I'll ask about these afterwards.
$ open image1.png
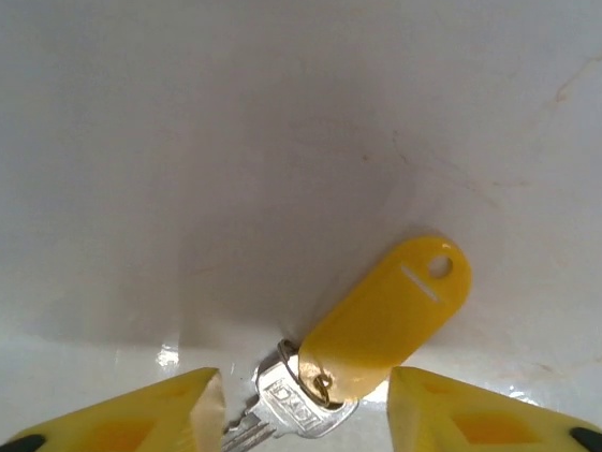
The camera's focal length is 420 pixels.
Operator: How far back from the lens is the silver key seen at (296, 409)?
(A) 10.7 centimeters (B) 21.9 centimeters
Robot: A
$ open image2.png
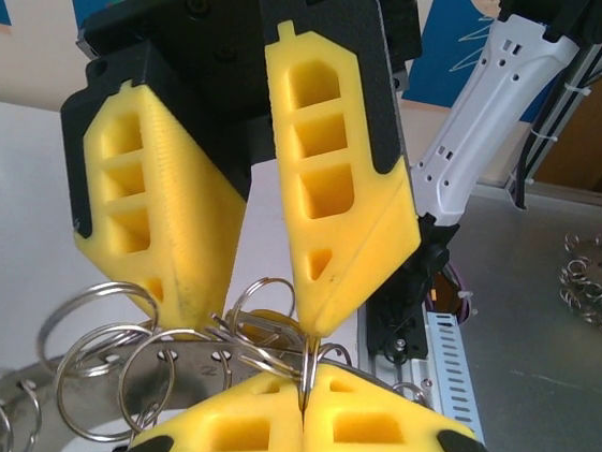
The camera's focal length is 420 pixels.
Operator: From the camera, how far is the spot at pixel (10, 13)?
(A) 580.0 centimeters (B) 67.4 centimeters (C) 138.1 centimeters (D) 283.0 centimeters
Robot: B
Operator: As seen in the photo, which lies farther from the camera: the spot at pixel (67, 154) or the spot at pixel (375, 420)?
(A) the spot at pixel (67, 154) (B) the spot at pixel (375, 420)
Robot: A
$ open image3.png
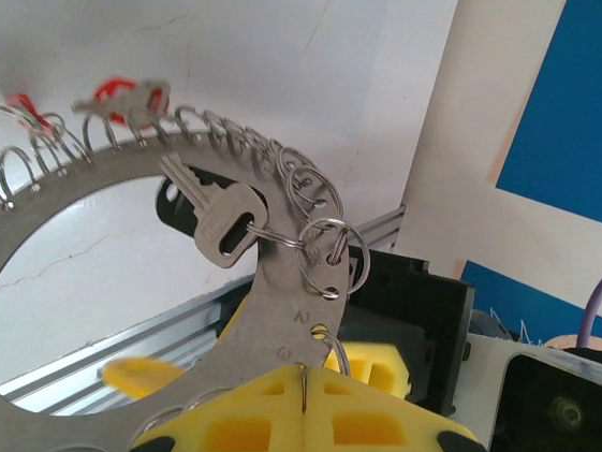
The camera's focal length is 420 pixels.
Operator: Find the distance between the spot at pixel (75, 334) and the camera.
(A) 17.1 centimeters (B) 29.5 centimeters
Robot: B
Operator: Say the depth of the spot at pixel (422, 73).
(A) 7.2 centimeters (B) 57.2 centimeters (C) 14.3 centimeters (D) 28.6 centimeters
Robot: B
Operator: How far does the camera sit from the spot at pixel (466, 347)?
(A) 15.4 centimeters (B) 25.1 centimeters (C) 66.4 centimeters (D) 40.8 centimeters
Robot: A
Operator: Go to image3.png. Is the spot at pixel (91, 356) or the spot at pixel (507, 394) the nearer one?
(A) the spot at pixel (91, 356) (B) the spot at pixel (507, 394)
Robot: B
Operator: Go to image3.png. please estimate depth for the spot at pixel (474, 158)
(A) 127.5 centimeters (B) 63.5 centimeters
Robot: B
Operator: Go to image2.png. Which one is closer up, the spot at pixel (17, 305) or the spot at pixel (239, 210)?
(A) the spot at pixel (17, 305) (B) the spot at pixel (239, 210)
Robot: B
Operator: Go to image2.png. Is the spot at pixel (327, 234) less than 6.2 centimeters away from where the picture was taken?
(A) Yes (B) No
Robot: B
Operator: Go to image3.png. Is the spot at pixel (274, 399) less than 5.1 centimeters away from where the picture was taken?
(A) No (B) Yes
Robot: A
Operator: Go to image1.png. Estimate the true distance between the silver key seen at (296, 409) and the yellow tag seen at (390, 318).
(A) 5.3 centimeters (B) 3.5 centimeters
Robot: B
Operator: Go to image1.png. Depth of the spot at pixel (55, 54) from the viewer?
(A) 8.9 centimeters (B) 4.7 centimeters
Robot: A
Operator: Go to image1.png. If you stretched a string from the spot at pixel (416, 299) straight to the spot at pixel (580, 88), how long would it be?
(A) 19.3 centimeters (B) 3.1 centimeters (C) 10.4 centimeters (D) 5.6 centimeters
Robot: D
